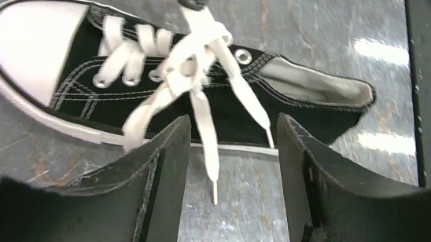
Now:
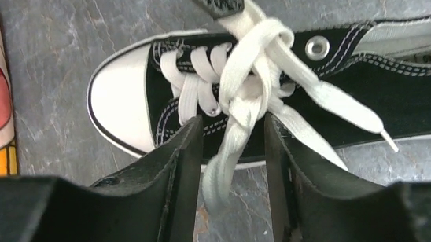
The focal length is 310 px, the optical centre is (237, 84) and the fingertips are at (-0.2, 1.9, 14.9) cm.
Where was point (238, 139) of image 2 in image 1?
[165, 101]
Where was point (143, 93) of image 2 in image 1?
[69, 39]
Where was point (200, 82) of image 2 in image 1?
[136, 51]
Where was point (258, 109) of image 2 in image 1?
[188, 84]
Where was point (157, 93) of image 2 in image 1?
[84, 46]
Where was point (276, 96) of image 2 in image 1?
[201, 81]
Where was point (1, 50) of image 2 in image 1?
out of view
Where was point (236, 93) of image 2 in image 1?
[178, 66]
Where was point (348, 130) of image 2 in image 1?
[237, 130]
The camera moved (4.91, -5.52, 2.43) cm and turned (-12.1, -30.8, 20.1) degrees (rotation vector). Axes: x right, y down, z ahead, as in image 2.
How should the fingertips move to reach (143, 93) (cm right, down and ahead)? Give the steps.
Match in image 1: (69, 39)
Lens distortion: small
Corrected for the turn = (69, 39) rotated by (12.1, 30.8, -20.1) degrees = (229, 8)
Parallax in x = 229 - 143 = 86 px
Pixels from centre = 229 - 237 = -8 px
Depth = (focal length × move right - pixels from centre × move ahead) / parallax = (310 × 4.91 - (-8) × 2.43) / 86 = (1522.1 - (-19.44)) / 86 = 1541.54 / 86 = 17.9 cm
Right of the camera = (x - centre x) × depth / focal length = (143 - 237) × 17.9 / 310 = -5.4 cm
Down from the camera = (y - centre y) × depth / focal length = (93 - 84) × 17.9 / 310 = 0.5 cm
From the fingertips = (right, down, depth) - fingertips = (-5.4, 0.5, 17.9) - (-0.2, 1.9, 14.9) = (-5.2, -1.4, 3.0) cm
If I closed now, would that point be between the fingertips? no
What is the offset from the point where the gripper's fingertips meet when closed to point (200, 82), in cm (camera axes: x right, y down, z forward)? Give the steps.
Match in image 1: (136, 51)
Lens distortion: small
Corrected for the turn = (136, 51) rotated by (12.1, 30.8, -20.1) degrees = (287, -8)
Parallax in y = -8 - 82 = -90 px
Pixels from centre = -8 - 84 = -92 px
Depth = (focal length × move down - pixels from centre × move ahead) / parallax = (310 × (-5.52) - (-92) × 2.43) / (-90) = (-1711.2 - (-223.56)) / (-90) = -1487.64 / (-90) = 16.5 cm
Right of the camera = (x - centre x) × depth / focal length = (200 - 237) × 16.5 / 310 = -2.0 cm
Down from the camera = (y - centre y) × depth / focal length = (82 - 84) × 16.5 / 310 = -0.1 cm
From the fingertips = (right, down, depth) - fingertips = (-2.0, -0.1, 16.5) - (-0.2, 1.9, 14.9) = (-1.8, -2.0, 1.6) cm
If I closed now, would that point be between the fingertips? no
